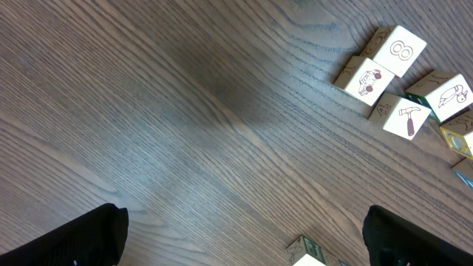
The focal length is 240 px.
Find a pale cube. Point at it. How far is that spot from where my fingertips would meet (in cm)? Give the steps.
Where the fingertips would meet: at (234, 218), depth ~ 9.5 cm
Pale cube: at (395, 47), depth ~ 18.8 cm
Forward = object depth - fingertip depth = 18.8 - 9.5 = 9.3 cm
Right of the fingertips ~ 12.6 cm
Down from the fingertips ~ -10.2 cm
Straight-line distance = sqrt(forward**2 + right**2 + down**2) = sqrt(9.3**2 + 12.6**2 + (-10.2)**2) = 18.7 cm
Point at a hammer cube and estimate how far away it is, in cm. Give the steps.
Pixel: (400, 115)
Opposite edges: (392, 132), (406, 99)
Span in the image = sqrt((406 - 392)**2 + (132 - 99)**2) = 36 px
Actual span ~ 3.0 cm
Depth = focal length * actual span / span in the image = 240 * 3.0 / 36 = 20.0 cm
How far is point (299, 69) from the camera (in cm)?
22.6
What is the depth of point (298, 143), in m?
0.251
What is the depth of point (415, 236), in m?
0.068
